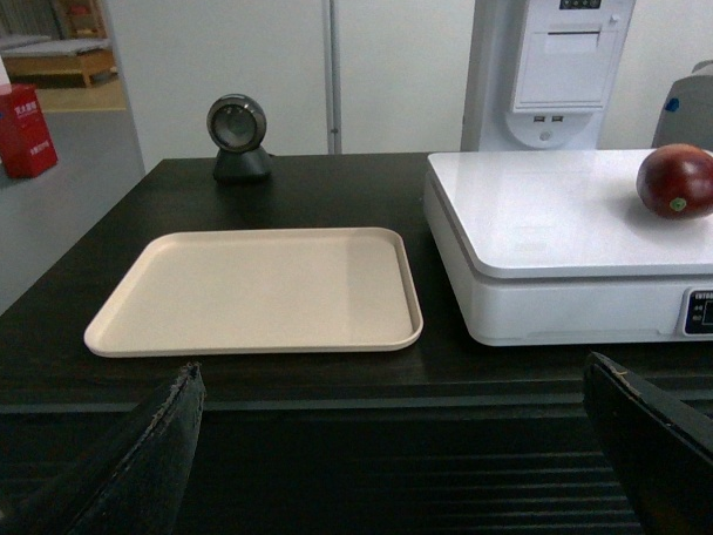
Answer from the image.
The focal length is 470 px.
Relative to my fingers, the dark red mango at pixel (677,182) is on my right.
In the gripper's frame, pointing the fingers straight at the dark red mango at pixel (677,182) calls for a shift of 26.8 centimetres to the right and 7.1 centimetres down.
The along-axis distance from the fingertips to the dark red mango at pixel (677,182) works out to 29.3 centimetres.
